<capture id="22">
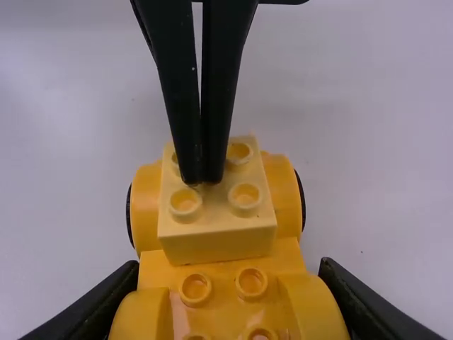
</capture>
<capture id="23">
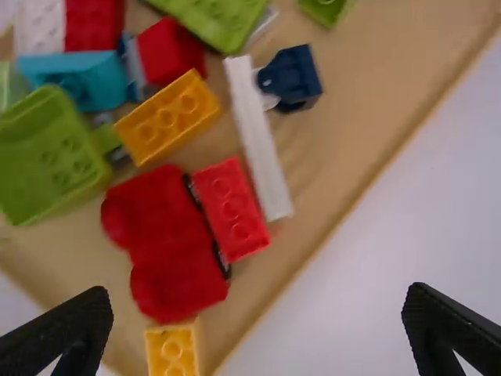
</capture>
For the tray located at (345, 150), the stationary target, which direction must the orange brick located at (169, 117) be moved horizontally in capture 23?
right
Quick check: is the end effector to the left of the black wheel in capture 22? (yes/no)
no
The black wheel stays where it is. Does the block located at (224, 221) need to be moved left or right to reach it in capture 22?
left
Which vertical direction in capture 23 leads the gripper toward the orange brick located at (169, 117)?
up
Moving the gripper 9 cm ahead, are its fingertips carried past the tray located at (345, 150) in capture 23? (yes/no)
no
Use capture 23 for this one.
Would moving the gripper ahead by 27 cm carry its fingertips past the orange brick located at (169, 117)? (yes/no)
yes
